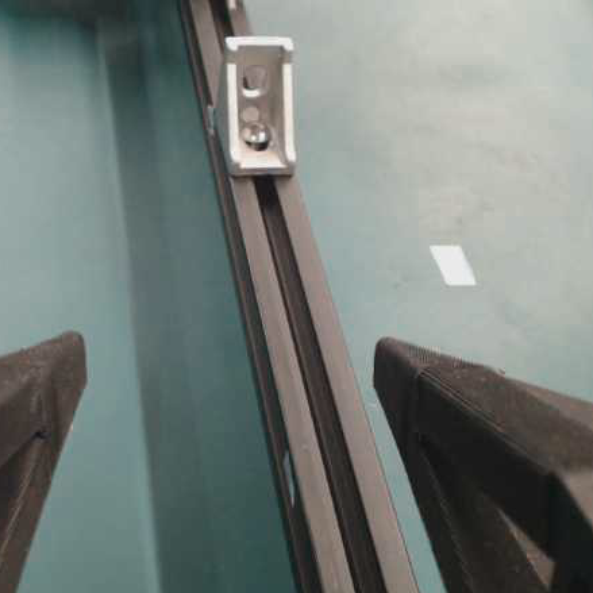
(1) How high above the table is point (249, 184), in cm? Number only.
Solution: 3.7
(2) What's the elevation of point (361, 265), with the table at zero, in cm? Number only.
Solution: 0.0
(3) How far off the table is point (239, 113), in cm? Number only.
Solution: 4.3
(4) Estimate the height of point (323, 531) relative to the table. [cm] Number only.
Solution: 4.0
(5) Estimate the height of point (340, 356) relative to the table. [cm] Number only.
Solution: 3.9
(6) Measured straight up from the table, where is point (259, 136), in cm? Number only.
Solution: 4.1
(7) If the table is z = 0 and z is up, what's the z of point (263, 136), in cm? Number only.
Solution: 4.1
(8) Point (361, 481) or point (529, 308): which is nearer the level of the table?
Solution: point (529, 308)
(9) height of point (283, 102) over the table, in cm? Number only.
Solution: 4.9
